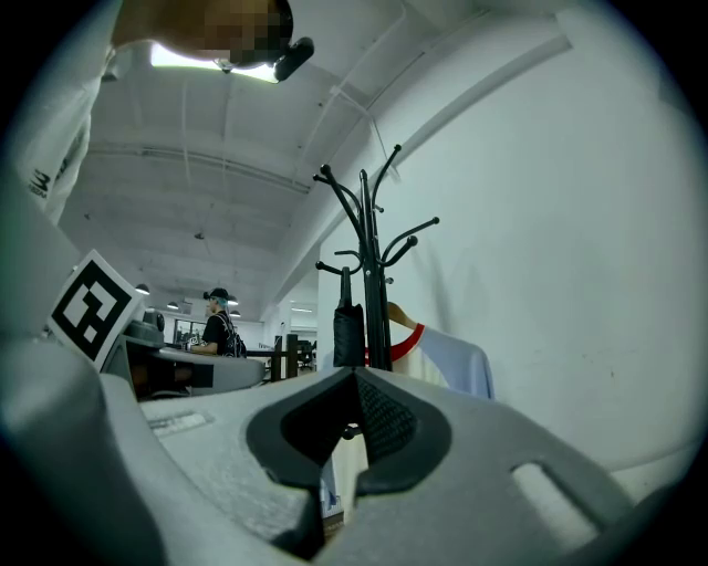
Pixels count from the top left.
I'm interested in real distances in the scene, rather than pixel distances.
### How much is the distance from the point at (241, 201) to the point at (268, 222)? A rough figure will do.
Approximately 76 centimeters.

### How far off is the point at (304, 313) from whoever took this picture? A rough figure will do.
The point at (304, 313) sits about 528 centimeters away.

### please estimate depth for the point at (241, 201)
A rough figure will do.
Roughly 268 centimeters from the viewpoint.

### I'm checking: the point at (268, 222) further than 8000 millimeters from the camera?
no

